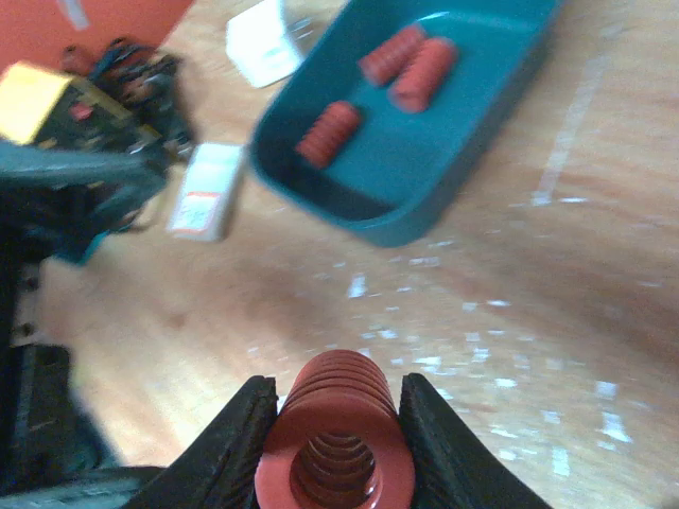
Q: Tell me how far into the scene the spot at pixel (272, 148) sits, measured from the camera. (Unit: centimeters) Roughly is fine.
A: 34cm from the camera.
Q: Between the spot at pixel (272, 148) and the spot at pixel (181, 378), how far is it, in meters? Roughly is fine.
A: 0.21m or so.
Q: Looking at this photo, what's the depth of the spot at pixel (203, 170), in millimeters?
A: I'd say 402mm.
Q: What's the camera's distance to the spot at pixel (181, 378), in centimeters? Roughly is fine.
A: Looks like 35cm.
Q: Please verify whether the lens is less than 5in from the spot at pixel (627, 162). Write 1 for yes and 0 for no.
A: 0
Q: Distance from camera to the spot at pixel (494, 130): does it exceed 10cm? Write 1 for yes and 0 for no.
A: 1
